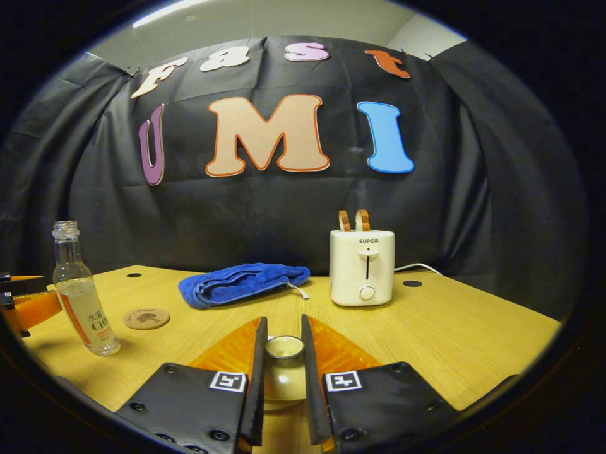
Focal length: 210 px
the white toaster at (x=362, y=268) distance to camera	398mm
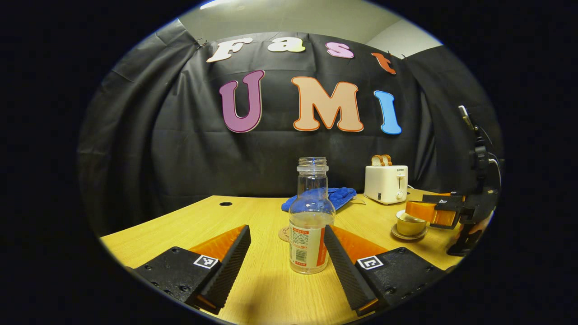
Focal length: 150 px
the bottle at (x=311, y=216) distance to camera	151mm
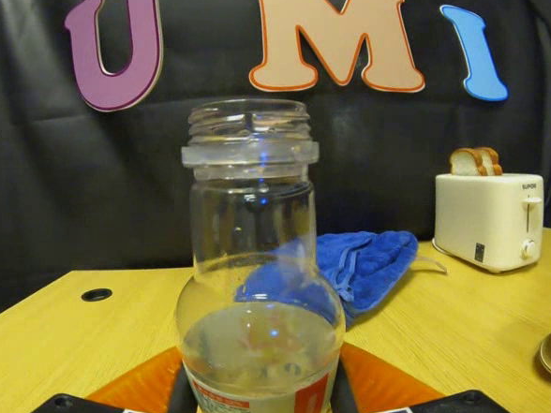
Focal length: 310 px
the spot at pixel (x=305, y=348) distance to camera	84mm
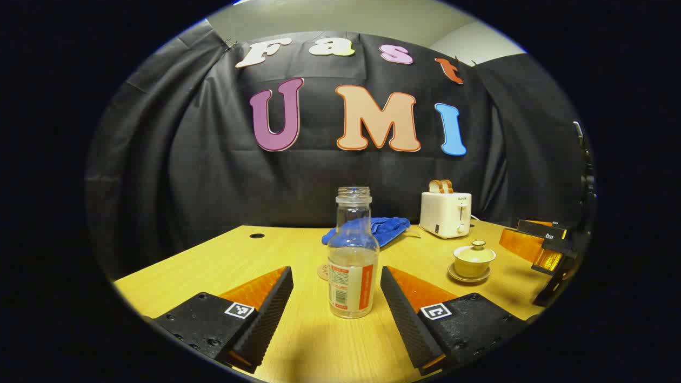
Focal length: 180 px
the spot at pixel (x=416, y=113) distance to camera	609mm
